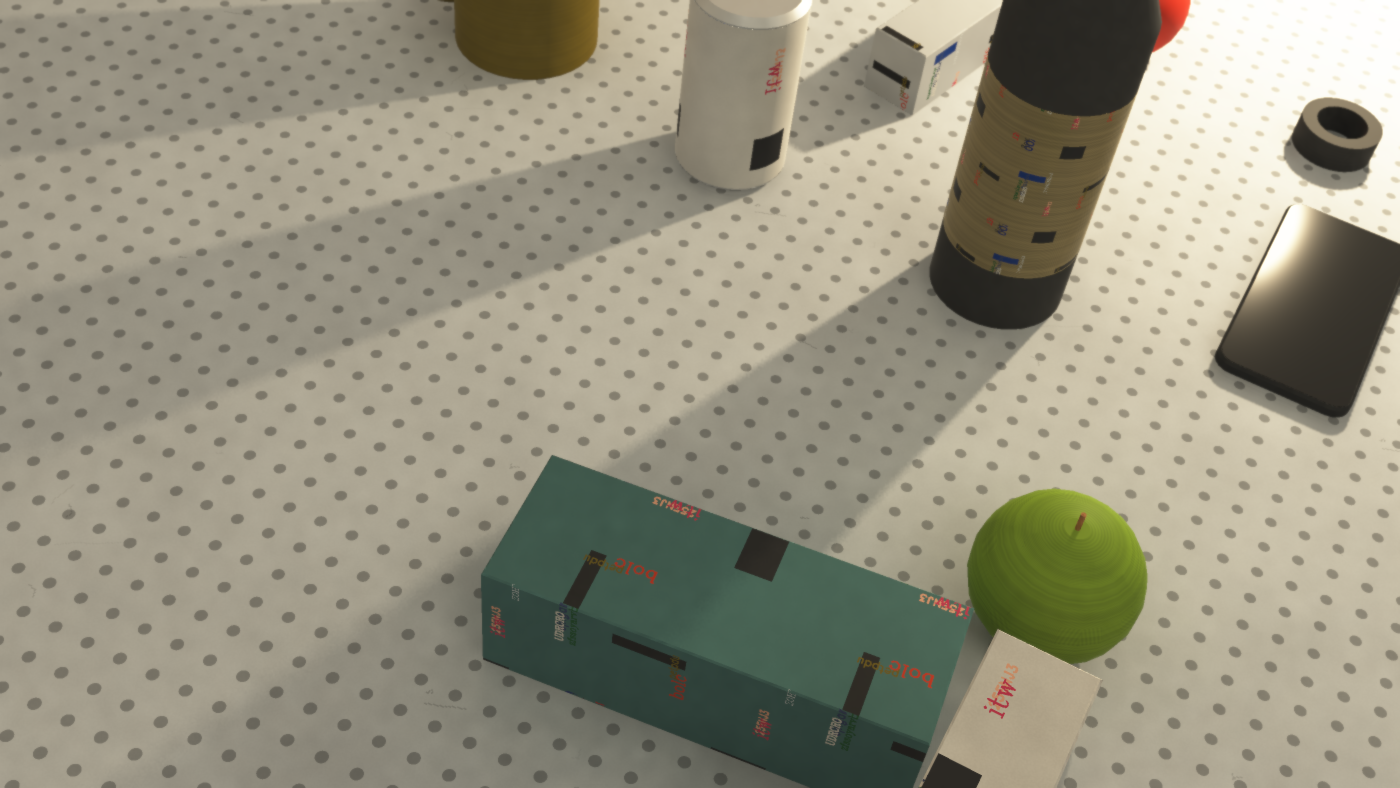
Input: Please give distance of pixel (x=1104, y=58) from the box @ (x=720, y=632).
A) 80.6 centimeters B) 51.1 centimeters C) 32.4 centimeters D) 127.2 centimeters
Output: C) 32.4 centimeters
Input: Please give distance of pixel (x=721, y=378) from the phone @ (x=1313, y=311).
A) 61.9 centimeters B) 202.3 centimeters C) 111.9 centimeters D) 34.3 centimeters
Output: D) 34.3 centimeters
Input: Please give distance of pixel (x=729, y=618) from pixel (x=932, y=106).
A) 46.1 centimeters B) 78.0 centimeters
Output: A) 46.1 centimeters
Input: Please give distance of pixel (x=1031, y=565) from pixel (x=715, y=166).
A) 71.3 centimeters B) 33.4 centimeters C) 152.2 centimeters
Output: B) 33.4 centimeters
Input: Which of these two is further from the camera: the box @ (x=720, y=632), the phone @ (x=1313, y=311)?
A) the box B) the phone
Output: B) the phone
